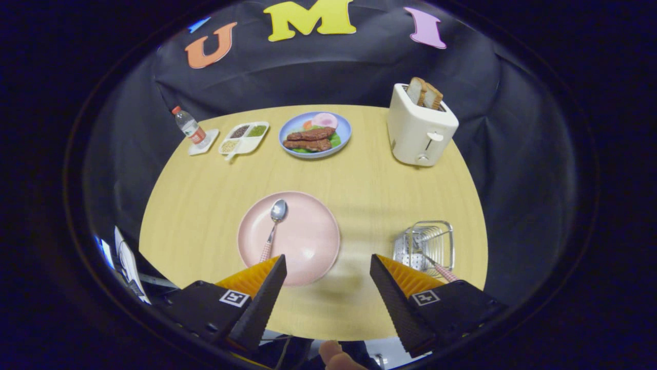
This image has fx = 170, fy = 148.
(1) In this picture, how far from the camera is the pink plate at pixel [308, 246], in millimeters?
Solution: 288 mm
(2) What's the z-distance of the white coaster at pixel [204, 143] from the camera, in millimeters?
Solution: 436 mm
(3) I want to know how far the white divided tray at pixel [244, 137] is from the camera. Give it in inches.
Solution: 17.5 in
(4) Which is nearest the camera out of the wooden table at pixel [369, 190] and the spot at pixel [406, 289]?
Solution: the spot at pixel [406, 289]
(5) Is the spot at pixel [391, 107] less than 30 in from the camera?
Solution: yes
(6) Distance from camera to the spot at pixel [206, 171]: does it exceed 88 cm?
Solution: no
